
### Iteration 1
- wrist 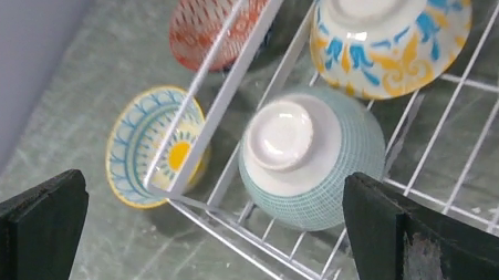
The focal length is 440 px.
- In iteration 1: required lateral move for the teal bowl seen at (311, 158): right

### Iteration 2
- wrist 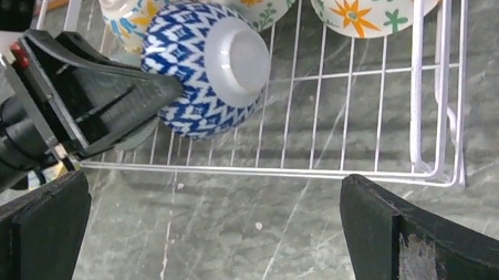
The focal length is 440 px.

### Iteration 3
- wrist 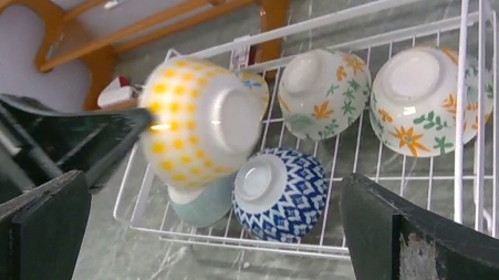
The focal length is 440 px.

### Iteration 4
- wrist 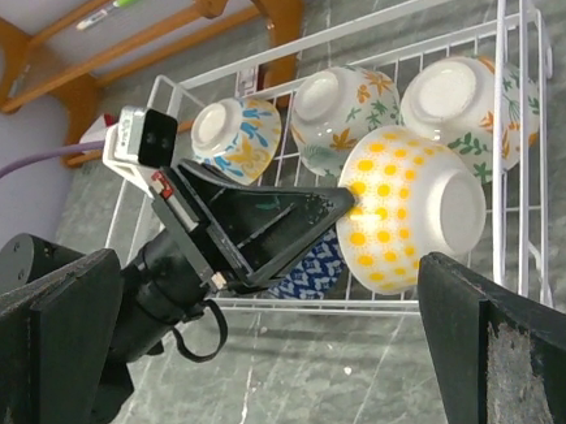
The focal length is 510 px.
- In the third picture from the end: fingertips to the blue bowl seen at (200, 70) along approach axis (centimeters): 13.7
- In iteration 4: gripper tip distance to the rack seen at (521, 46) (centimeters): 30.4
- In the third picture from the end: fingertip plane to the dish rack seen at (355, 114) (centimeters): 17.0
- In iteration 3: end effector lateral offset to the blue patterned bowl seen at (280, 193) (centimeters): right 5.4
